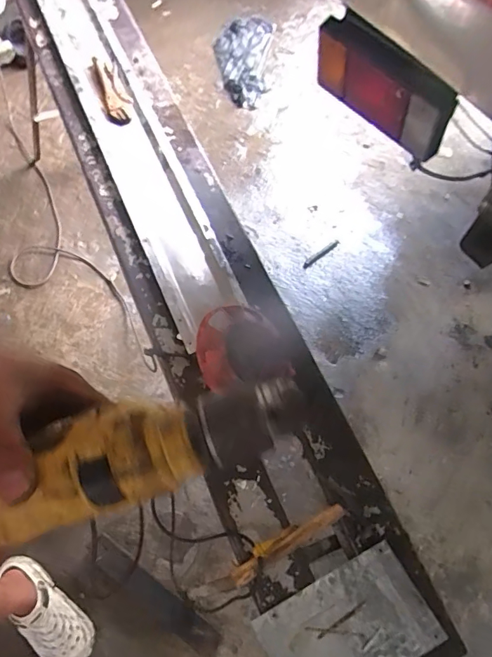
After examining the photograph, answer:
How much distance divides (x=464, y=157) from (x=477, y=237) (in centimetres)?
146.8

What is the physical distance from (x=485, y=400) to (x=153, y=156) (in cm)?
119.1

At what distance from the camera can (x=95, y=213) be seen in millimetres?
1604

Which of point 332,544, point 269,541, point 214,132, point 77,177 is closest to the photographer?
point 269,541

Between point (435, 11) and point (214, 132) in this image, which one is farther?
point (214, 132)

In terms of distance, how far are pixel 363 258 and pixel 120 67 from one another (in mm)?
965

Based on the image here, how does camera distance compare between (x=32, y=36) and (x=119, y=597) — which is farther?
(x=32, y=36)

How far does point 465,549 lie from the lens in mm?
1188

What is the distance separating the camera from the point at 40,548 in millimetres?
1059

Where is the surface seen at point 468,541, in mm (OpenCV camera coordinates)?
(598, 582, 1199)

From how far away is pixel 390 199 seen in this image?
1.90 m

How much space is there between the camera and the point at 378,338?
1.54 meters

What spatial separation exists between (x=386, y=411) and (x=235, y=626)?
753 millimetres

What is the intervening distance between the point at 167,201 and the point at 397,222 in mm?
1101

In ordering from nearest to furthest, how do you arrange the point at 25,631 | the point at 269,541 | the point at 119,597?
the point at 269,541
the point at 25,631
the point at 119,597

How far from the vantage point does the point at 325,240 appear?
1734 millimetres

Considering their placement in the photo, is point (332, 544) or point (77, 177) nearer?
point (332, 544)

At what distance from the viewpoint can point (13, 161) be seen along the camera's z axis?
5.576ft

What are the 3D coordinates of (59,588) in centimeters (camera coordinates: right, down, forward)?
(-47.2, 66.0, 103.8)

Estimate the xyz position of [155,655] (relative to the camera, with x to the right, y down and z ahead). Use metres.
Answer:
(-0.215, 0.785, 0.972)

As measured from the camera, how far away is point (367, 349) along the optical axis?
4.963ft

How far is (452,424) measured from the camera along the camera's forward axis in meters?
1.40

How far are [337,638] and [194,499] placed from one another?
0.63 meters
